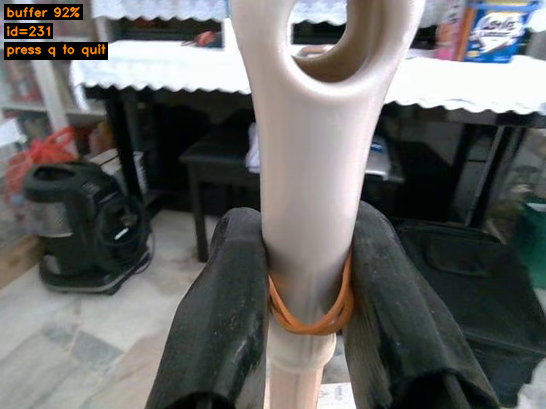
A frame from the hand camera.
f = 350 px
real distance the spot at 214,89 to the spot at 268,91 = 103 centimeters.
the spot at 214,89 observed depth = 103 centimeters.
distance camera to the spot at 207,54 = 103 centimeters.
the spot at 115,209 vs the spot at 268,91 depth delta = 101 centimeters.
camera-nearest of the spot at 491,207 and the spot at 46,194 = The spot at 46,194.
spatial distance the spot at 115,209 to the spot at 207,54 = 55 centimeters.
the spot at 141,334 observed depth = 102 centimeters.
